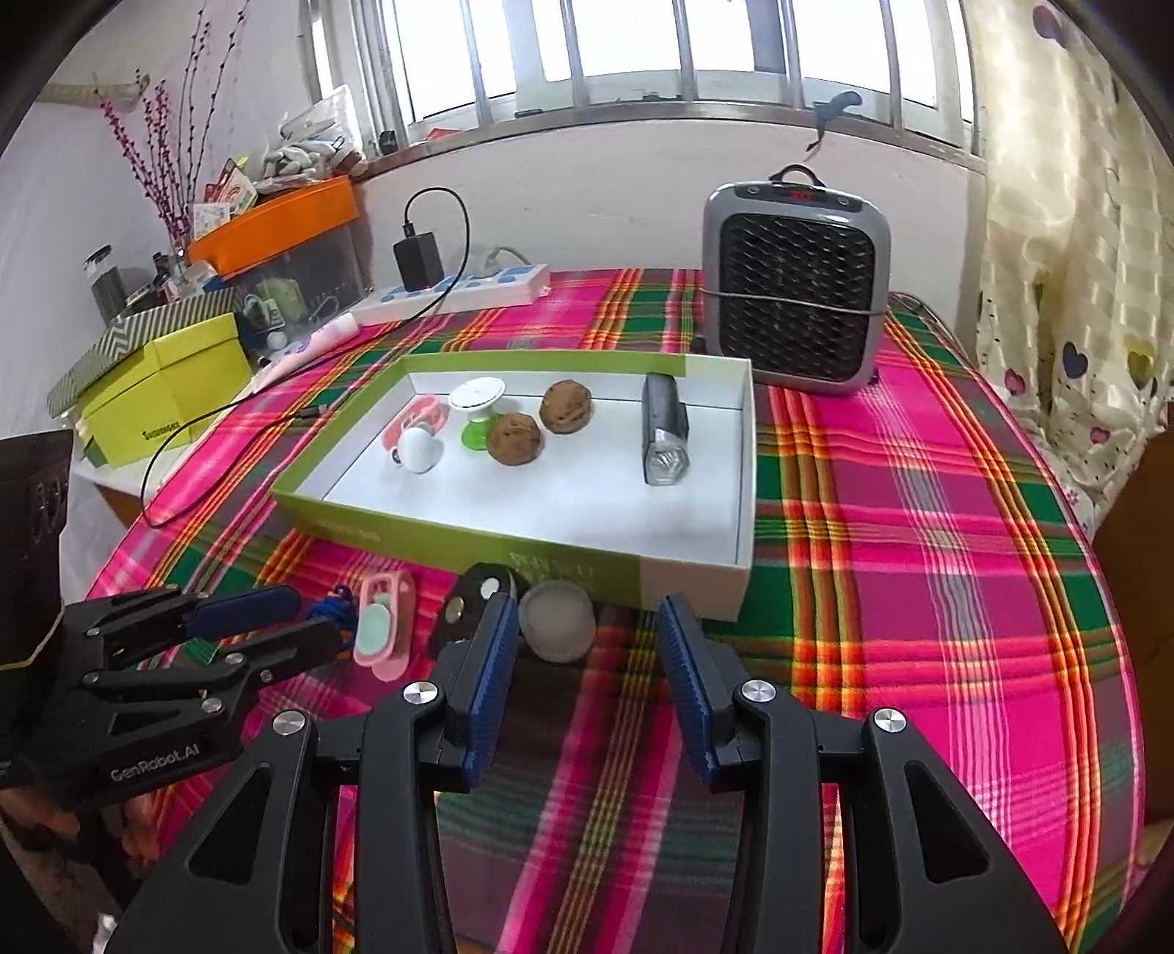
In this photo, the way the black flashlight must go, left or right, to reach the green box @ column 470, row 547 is left.
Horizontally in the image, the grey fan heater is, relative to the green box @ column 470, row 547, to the right.
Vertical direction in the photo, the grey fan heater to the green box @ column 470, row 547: down.
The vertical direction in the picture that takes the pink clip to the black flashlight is up.
